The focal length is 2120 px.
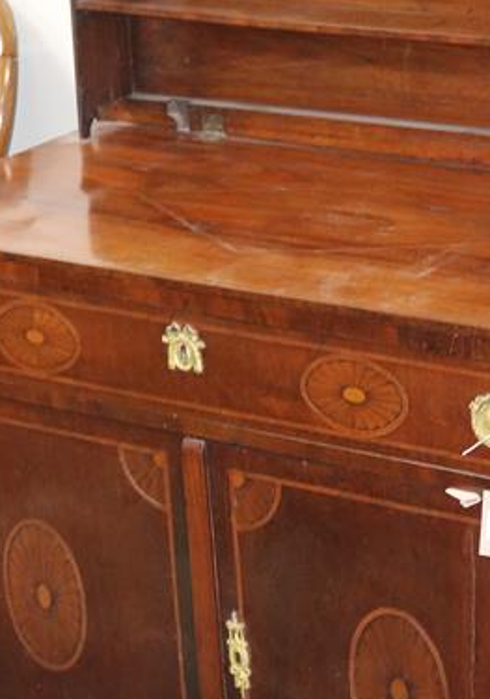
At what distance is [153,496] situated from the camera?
2.61m

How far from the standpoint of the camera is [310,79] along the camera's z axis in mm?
2917

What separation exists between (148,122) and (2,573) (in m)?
0.70

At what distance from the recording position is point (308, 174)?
2.80 m

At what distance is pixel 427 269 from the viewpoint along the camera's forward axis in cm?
241

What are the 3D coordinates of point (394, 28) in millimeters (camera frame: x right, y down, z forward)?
(190, -409, 2701)

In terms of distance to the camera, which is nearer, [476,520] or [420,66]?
[476,520]

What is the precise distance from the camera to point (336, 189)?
2.72 metres

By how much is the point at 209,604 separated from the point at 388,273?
1.62 ft

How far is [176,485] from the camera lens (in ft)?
8.48

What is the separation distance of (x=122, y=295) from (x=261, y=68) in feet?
1.92

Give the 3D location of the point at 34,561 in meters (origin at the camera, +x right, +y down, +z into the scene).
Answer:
(-0.27, 0.28, 2.76)

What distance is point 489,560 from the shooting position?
7.73 ft

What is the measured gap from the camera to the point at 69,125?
329 centimetres

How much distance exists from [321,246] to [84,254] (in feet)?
0.93

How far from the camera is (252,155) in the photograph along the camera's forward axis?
2.89 metres

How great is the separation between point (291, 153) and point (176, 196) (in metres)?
0.24

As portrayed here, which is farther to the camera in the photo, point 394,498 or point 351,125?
point 351,125

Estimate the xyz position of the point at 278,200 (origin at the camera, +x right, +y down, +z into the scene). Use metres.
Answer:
(0.04, -0.19, 2.69)

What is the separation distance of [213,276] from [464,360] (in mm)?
337
